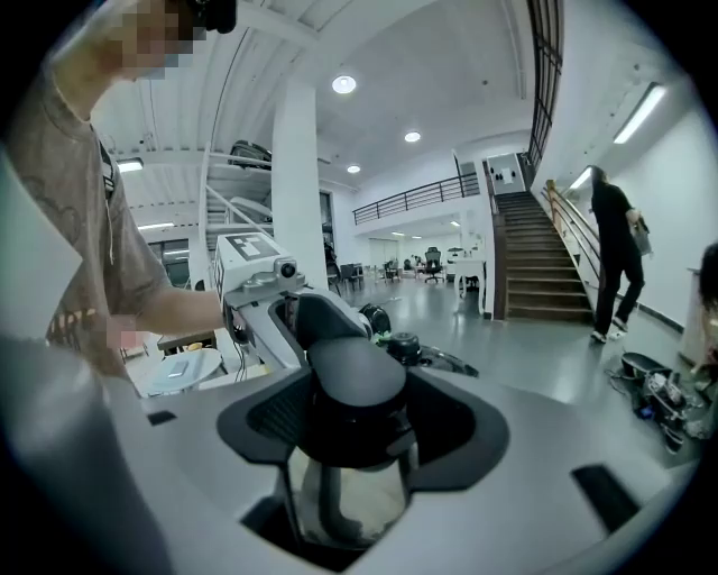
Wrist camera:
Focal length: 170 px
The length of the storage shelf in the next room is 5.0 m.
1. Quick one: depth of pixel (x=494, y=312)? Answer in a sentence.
Its depth is about 5.8 ft.
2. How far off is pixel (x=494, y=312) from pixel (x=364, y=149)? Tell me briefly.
Looks like 22.2 ft.
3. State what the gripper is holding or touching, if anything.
Nothing clearly visible
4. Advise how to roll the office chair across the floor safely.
Hold it by the backrest and push it slowly, keeping its wheels clear of cables and other objects.
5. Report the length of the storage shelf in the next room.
The storage shelf in the next room is 5.0 m long.
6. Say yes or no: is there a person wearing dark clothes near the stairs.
Yes, a person in dark clothes is near the stairs.
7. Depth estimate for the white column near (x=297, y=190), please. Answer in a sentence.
It's 3.1 ft away.
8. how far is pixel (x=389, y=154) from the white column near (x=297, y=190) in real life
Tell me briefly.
Roughly 22.4 ft.
